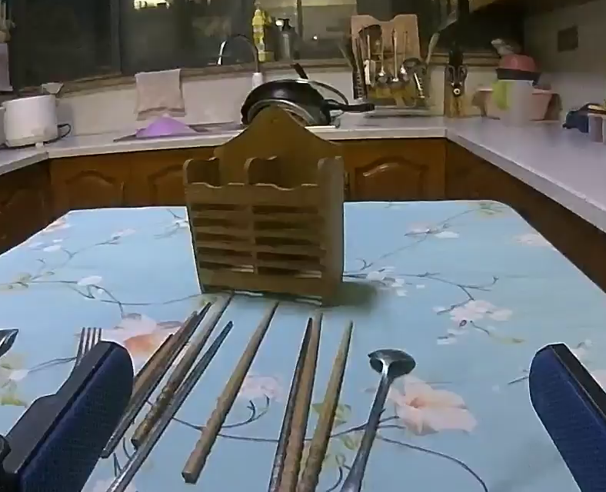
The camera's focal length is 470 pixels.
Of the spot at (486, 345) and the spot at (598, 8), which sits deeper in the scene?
The spot at (598, 8)
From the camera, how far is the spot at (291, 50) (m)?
Approximately 1.93 m
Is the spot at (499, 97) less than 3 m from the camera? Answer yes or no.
Yes
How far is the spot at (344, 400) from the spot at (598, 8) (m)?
Approximately 1.60 m
